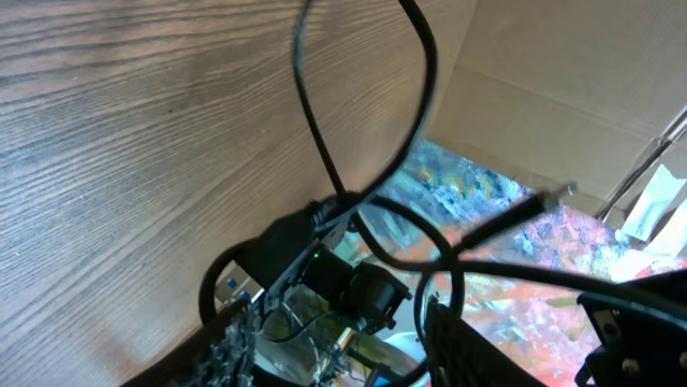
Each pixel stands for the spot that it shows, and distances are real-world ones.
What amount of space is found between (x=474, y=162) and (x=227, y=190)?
73.7 centimetres

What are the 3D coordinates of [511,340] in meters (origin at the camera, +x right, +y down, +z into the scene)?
(0.563, 0.492, 1.167)

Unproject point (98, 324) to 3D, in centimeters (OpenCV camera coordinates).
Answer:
(-19.3, 10.2, 27.0)

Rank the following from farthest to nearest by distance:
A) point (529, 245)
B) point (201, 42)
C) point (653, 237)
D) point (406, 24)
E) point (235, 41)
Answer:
point (529, 245)
point (653, 237)
point (406, 24)
point (235, 41)
point (201, 42)

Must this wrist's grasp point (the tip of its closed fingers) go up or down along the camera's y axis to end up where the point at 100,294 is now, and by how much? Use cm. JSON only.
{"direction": "down", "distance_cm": 4.0}

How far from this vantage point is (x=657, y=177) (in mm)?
699

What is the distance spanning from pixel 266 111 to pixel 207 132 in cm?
6.6

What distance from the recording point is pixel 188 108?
244mm

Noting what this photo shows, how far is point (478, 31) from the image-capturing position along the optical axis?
2.456 feet

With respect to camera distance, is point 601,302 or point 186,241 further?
point 186,241

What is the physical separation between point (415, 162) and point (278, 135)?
2.387 feet

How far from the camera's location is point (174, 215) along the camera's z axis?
11.13 inches

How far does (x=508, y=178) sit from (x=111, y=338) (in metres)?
0.861

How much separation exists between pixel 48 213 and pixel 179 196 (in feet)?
0.293

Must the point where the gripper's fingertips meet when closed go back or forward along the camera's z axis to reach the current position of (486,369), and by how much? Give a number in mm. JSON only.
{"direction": "back", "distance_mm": 36}

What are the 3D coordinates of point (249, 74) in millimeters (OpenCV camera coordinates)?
(-76, -95, 278)

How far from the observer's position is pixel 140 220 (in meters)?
0.255

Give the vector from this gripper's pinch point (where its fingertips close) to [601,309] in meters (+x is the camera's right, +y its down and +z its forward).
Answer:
(0.141, 0.029, 0.093)

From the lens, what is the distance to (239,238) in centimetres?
38.6

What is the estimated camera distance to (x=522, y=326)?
3.653ft

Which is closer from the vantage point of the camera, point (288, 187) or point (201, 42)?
point (201, 42)

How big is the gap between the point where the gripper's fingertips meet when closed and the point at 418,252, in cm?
115.4

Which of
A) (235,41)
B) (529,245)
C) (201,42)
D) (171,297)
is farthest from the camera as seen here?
(529,245)

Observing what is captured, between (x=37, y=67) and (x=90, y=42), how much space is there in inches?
1.04

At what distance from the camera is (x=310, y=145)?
1.367 feet

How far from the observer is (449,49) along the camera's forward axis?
2.314 ft
